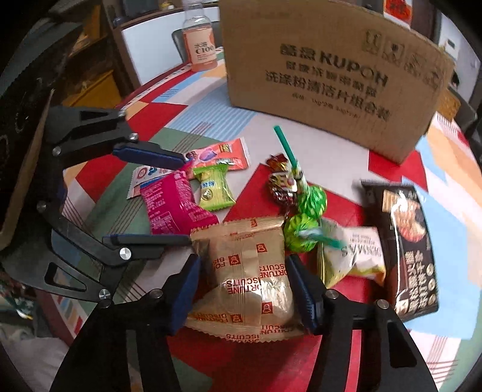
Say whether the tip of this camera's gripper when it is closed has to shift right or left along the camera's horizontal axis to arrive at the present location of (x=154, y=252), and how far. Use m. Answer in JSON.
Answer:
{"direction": "left", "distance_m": 0.056}

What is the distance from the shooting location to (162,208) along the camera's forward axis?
121 millimetres

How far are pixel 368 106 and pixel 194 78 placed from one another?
319 millimetres

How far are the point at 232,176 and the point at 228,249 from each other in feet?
0.27

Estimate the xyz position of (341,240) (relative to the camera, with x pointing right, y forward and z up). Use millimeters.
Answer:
(58, 99, -19)

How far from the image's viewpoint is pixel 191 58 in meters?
0.30

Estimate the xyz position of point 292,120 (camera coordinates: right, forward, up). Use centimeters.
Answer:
(5.9, 19.8, 10.4)

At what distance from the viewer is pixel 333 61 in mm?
110

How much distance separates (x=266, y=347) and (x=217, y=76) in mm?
398

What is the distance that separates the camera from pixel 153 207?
0.12 m

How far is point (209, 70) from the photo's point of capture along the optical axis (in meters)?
0.32

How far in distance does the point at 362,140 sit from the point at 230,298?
199 mm

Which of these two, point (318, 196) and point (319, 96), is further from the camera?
point (319, 96)

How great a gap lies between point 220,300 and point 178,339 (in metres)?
0.06

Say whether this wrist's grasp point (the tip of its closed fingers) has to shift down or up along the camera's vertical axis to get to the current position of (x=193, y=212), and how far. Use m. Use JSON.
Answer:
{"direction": "up", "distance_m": 0.033}

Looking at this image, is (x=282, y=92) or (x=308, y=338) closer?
(x=308, y=338)

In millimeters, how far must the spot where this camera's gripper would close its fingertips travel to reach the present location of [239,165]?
82

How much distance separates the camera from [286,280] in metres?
0.09

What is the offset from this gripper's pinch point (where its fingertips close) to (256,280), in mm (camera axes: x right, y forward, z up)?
(5, -44, 2)

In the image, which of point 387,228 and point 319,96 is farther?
point 319,96

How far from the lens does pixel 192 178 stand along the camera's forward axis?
157 millimetres

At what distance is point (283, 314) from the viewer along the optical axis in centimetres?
7.7

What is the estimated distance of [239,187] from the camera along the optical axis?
15.7 centimetres

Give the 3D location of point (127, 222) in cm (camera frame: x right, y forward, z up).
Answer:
(-10.8, 14.9, -1.4)

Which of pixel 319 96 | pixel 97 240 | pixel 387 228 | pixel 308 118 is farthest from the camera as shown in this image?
pixel 308 118

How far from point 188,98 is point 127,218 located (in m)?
0.21

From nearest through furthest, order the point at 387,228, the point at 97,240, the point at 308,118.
the point at 97,240, the point at 387,228, the point at 308,118
